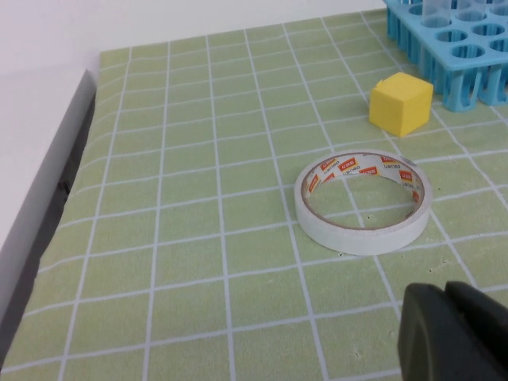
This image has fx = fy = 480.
Query: Which item is narrower across in real life, the tape roll or the yellow cube near 401,98?
Result: yellow cube
Query: To put the tape roll at the yellow cube near 401,98, which way in the frame must it move? Answer with up or down.
Result: up
Query: Does the yellow cube near 401,98 need to be pushed right or left to be horizontally centred in the photo?
Result: left
